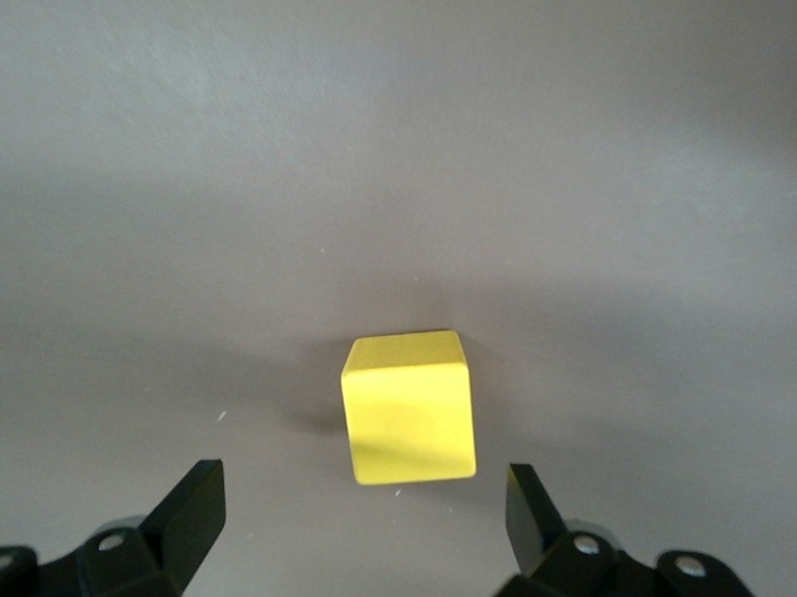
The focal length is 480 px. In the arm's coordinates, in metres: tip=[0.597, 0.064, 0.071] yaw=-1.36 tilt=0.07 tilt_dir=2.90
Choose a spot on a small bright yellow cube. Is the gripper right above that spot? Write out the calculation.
Small bright yellow cube: pixel (410, 406)
Where the gripper would land: (375, 438)
Gap right in the picture ≈ 0.014 m
Gap up in the picture ≈ 0.013 m
Picture right, in the arm's axes = (cos(yaw), sin(yaw)) = (cos(-1.36), sin(-1.36)) = (0.209, -0.978)
Picture up, in the arm's axes = (-sin(yaw), cos(yaw)) = (0.978, 0.209)
Move = gap right * picture right + gap up * picture up = 0.014 * (0.209, -0.978) + 0.013 * (0.978, 0.209) = (0.016, -0.011) m
Goal = tip + move = (0.597, 0.064) + (0.016, -0.011) = (0.613, 0.053) m
Distance to move = sqrt(0.016^2 + (-0.011)^2) = 0.019 m
Lined up (within 0.02 m)? 0.019 < 0.02, so yes
